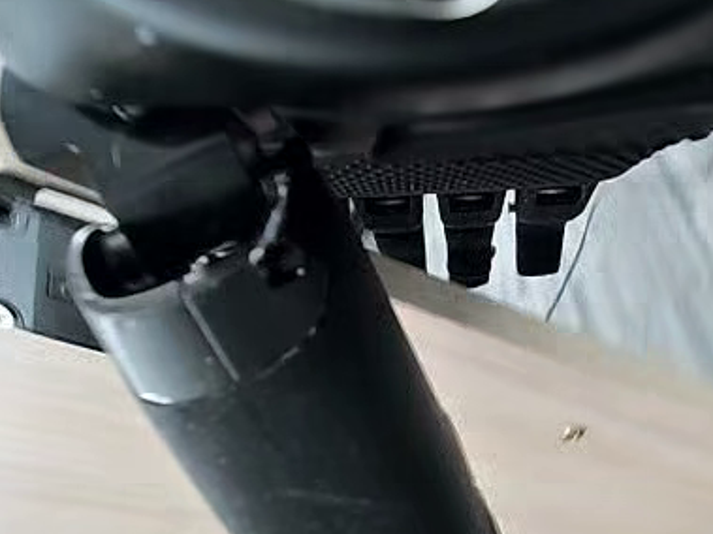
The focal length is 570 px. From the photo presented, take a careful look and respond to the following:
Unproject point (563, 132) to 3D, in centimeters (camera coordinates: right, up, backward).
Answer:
(2.0, 1.3, -5.6)

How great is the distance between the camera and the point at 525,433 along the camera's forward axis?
153 millimetres

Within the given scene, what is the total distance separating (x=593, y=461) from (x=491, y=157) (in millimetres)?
134

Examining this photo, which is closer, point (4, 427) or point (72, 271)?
point (72, 271)

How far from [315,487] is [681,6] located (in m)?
0.056

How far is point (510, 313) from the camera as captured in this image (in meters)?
0.136

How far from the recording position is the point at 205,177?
0.184ft

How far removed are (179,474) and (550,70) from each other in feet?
0.552

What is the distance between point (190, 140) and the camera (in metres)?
0.055

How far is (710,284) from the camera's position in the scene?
82.6cm

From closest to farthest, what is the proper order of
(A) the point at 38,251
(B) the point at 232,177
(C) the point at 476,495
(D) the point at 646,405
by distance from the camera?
(B) the point at 232,177, (C) the point at 476,495, (A) the point at 38,251, (D) the point at 646,405

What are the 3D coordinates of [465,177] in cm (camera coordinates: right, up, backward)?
(1.4, 1.1, -7.2)

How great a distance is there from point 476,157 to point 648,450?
13.7 centimetres

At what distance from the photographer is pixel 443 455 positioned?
69mm

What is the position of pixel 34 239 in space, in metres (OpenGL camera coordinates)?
(-0.054, 0.004, -0.103)

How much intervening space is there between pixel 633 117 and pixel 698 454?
5.75 inches

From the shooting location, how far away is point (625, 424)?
0.490ft

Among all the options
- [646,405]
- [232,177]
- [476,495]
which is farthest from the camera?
[646,405]

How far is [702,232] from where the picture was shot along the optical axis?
87.7 centimetres

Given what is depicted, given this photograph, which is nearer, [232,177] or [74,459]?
[232,177]

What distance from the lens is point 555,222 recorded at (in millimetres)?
127

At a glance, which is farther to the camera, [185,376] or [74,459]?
[74,459]
